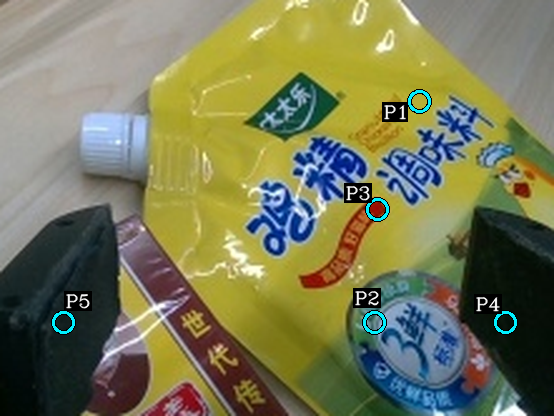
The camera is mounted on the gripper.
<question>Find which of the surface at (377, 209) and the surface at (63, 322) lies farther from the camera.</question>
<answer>the surface at (377, 209)</answer>
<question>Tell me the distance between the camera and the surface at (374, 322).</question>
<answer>15.6 cm</answer>
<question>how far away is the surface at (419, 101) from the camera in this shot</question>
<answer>20.7 cm</answer>
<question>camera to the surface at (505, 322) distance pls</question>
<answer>9.2 cm</answer>
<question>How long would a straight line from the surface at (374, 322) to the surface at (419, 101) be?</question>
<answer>9.2 cm</answer>
